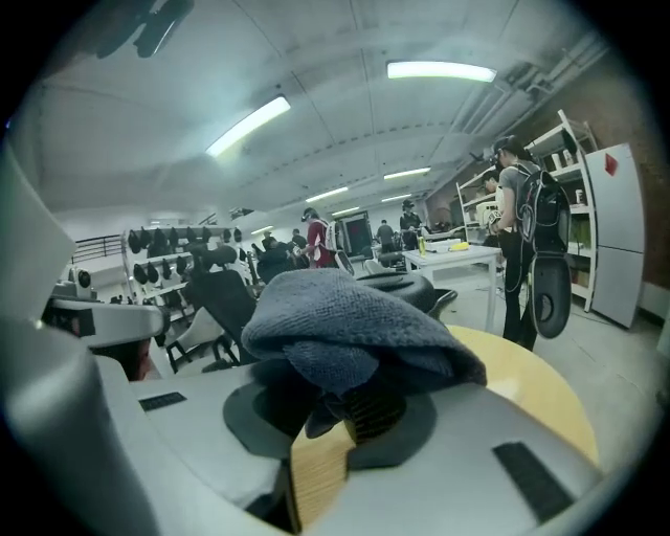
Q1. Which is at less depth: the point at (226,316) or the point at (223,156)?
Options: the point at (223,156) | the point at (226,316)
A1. the point at (226,316)

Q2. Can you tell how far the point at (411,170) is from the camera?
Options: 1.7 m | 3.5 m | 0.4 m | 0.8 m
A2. 3.5 m

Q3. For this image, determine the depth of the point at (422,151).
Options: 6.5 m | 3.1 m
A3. 3.1 m

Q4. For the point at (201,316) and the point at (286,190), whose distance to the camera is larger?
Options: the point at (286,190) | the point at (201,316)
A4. the point at (286,190)

